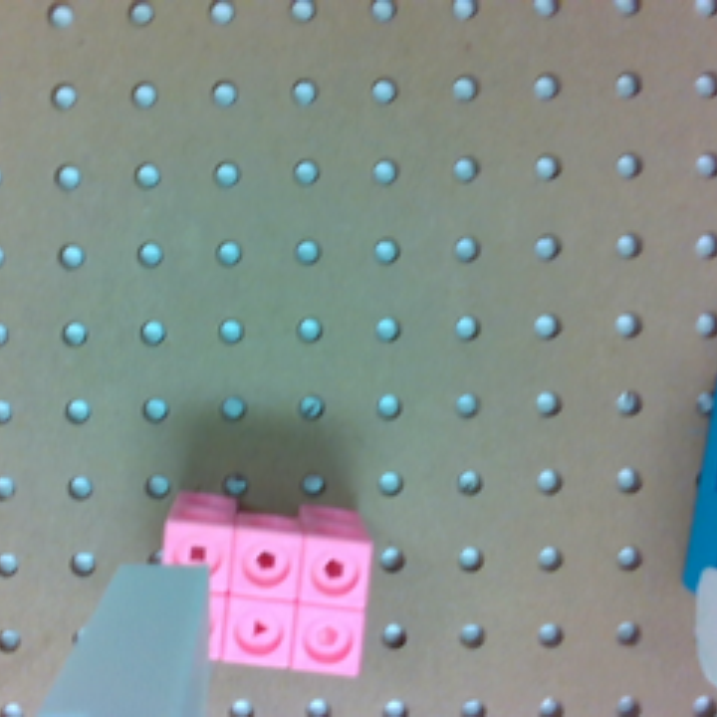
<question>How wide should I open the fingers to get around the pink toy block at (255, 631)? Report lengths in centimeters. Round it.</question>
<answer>2 centimetres</answer>
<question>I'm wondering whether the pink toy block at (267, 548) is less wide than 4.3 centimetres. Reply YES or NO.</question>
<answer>YES</answer>
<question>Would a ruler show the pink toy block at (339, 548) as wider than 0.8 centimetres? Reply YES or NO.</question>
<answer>YES</answer>
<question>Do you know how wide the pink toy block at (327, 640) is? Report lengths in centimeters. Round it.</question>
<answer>2 centimetres</answer>
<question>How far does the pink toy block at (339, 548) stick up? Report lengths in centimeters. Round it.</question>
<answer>4 centimetres</answer>
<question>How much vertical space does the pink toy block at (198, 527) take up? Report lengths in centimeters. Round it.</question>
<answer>4 centimetres</answer>
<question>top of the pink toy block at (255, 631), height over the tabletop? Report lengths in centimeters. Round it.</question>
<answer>4 centimetres</answer>
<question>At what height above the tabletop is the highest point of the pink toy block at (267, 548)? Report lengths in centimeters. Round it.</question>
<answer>4 centimetres</answer>
